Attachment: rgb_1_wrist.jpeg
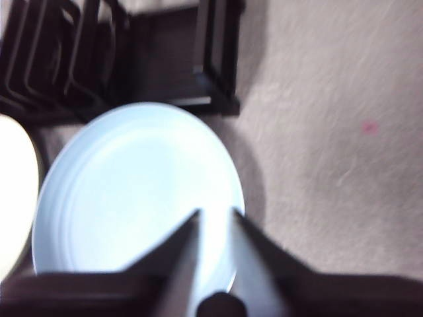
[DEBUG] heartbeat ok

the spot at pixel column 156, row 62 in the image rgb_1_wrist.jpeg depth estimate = 30 cm
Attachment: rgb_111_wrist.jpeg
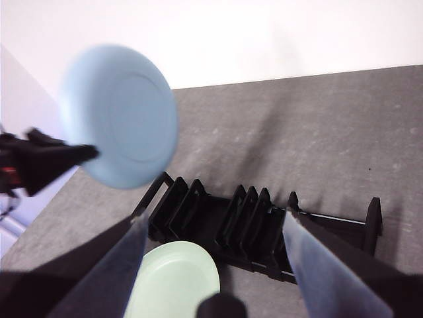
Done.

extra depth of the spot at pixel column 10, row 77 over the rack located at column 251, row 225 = 74 cm
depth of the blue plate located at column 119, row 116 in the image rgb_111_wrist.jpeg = 39 cm
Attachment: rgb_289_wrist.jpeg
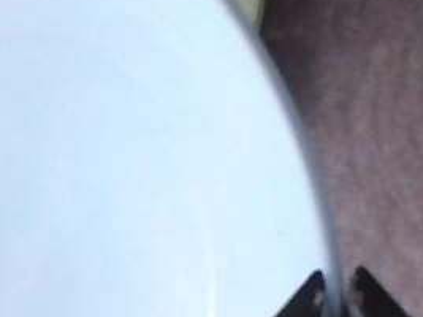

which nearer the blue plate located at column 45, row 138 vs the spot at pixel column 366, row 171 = The blue plate located at column 45, row 138
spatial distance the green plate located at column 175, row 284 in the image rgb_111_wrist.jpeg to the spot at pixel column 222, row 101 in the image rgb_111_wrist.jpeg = 51 cm
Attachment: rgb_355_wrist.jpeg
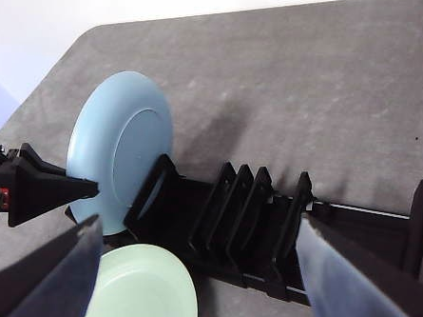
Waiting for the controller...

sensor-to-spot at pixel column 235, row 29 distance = 80 cm
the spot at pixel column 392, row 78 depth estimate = 58 cm
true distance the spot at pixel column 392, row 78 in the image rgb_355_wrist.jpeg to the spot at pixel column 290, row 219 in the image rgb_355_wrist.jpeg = 28 cm
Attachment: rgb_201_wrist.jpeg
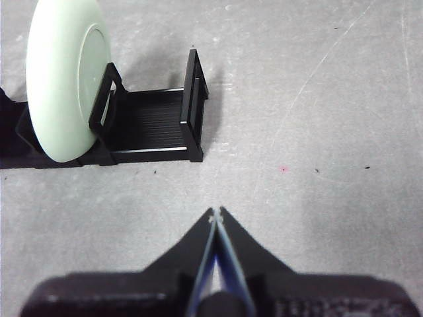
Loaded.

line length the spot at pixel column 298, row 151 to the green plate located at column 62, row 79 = 26 cm
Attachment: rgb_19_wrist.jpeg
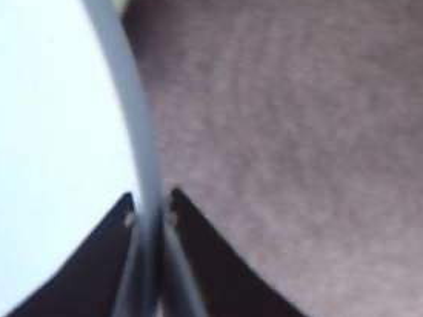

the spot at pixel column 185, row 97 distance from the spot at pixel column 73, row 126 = 14 cm
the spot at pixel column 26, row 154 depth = 16 cm
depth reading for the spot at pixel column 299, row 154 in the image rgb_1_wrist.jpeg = 23 cm
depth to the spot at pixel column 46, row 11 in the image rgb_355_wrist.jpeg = 109 cm
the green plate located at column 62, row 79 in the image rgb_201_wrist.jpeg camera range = 27 cm
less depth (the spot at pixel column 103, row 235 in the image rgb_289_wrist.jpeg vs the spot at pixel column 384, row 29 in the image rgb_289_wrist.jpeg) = The spot at pixel column 103, row 235 in the image rgb_289_wrist.jpeg
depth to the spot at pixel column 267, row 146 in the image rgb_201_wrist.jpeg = 37 cm
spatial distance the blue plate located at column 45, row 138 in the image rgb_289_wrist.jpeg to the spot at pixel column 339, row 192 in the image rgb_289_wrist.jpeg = 12 cm
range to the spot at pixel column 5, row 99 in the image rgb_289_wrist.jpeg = 21 cm
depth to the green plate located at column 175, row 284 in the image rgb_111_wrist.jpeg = 51 cm
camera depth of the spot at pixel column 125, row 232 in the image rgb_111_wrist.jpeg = 10 cm
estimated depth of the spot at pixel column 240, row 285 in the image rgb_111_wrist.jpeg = 47 cm
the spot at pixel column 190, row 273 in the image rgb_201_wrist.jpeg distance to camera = 8 cm
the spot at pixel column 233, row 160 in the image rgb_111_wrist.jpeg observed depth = 67 cm
